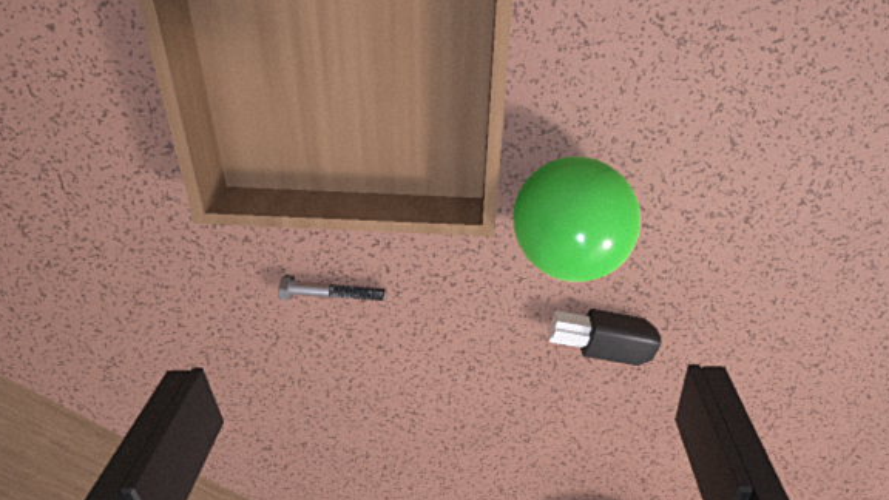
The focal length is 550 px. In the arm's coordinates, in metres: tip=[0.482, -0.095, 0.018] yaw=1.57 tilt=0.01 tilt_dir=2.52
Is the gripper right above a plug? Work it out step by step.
Plug: pixel (607, 335)
Where the gripper would land: (461, 169)
Gap right in the image ≈ 0.057 m
Gap up in the image ≈ -0.072 m
Image right, in the arm's axes = (cos(yaw), sin(yaw)) = (cos(1.57), sin(1.57)) = (0.001, 1.000)
Image up, in the arm's axes = (-sin(yaw), cos(yaw)) = (-1.000, 0.001)
Move = gap right × image right + gap up × image up = 0.057 × (0.001, 1.000) + (-0.072) × (-1.000, 0.001) = (0.072, 0.057) m
Goal = tip + move = (0.482, -0.095) + (0.072, 0.057) = (0.554, -0.038) m
Length of the move = √(0.072² + 0.057²) = 0.092 m
Lined up (within 0.02 m)? 0.092 ≥ 0.02, so no
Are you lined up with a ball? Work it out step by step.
Ball: pixel (576, 218)
Where the gripper would land: (461, 169)
Gap right in the image ≈ 0.037 m
Gap up in the image ≈ 0.001 m
Image right, in the arm's axes = (cos(yaw), sin(yaw)) = (cos(1.57), sin(1.57)) = (0.001, 1.000)
Image up, in the arm's axes = (-sin(yaw), cos(yaw)) = (-1.000, 0.001)
Move = gap right × image right + gap up × image up = 0.037 × (0.001, 1.000) + 0.001 × (-1.000, 0.001) = (-0.001, 0.037) m
Goal = tip + move = (0.482, -0.095) + (-0.001, 0.037) = (0.481, -0.058) m
Length of the move = √((-0.001)² + 0.037²) = 0.037 m
Lined up (within 0.02 m)? 0.037 ≥ 0.02, so no
